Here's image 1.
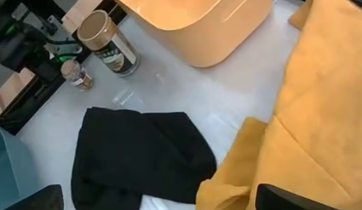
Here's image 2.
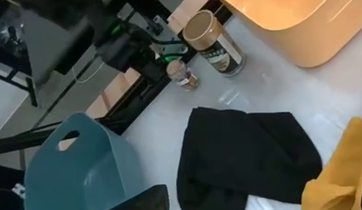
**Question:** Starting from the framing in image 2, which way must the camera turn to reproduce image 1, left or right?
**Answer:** Right

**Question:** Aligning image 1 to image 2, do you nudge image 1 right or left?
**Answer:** Right

